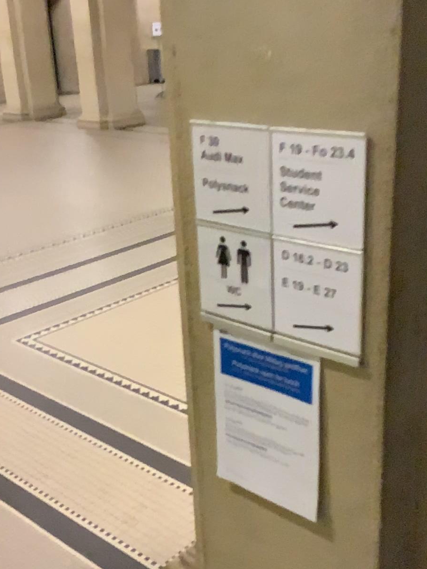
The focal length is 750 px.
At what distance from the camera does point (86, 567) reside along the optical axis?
2.95 meters

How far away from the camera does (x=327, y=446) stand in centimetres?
159

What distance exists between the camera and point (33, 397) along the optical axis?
4.28m

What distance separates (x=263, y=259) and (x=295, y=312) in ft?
0.42

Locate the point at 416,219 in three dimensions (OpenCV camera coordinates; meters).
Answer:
(0.38, -0.12, 1.40)

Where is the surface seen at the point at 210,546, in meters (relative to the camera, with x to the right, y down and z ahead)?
(-0.01, 0.70, 2.00)

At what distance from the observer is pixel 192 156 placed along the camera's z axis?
1617 mm

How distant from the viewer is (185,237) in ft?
5.87

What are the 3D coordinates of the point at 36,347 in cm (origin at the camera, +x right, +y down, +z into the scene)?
(-116, 42, 490)

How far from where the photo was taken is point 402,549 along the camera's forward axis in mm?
1686

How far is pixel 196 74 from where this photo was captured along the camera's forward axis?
1.55m

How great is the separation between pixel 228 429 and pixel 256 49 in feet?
2.84

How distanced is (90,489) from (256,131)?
7.89 feet

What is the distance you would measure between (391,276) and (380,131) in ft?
0.88

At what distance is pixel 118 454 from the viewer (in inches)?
146

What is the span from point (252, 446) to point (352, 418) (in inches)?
11.7

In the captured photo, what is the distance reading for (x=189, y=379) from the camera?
1979 mm
